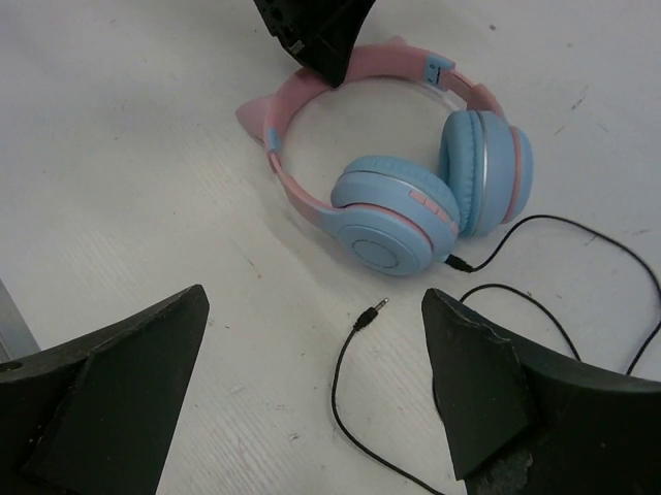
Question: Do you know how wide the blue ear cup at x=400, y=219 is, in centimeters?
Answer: 8.5cm

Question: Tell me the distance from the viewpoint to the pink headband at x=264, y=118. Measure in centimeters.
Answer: 33.2cm

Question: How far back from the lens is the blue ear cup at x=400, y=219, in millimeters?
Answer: 245mm

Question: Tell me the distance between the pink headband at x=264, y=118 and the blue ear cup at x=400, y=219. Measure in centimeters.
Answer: 15.8cm

